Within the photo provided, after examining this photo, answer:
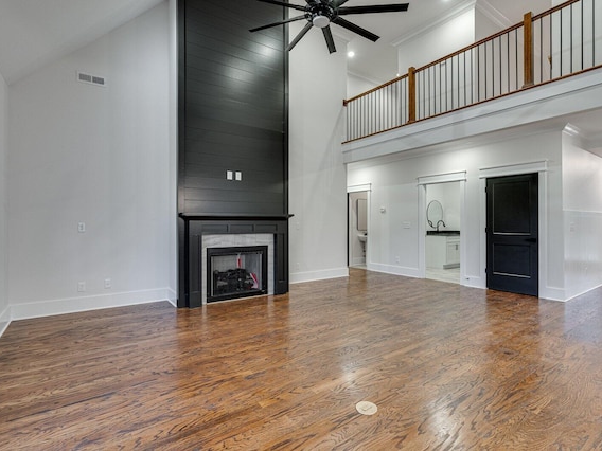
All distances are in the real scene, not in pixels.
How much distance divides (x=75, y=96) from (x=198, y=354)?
3.84 m

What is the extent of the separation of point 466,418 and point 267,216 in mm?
3991

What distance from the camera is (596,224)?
248 inches

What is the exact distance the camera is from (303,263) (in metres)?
6.87

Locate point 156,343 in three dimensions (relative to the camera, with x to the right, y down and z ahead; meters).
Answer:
(-1.46, 1.19, 3.40)

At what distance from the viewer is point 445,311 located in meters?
4.57

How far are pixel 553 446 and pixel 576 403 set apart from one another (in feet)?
2.08

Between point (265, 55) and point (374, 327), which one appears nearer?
point (374, 327)

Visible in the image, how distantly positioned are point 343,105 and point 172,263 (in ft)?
16.3

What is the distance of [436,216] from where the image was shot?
9.25 m

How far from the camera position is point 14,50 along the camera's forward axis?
11.3 feet

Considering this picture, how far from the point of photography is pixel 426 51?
750 centimetres

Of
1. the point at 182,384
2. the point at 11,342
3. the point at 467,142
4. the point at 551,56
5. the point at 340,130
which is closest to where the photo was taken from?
the point at 182,384

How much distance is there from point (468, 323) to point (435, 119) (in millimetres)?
3291

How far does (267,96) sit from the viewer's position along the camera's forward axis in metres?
5.70

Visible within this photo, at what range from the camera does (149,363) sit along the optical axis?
115 inches

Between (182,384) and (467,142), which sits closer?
(182,384)

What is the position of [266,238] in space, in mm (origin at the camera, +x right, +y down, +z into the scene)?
(-576, 220, 5629)

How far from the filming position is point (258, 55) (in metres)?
5.59

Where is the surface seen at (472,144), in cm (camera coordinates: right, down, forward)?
(311, -148, 617)

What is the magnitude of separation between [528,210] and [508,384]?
3896 millimetres

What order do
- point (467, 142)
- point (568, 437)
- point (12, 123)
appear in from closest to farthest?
point (568, 437) → point (12, 123) → point (467, 142)

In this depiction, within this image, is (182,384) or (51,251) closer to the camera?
(182,384)
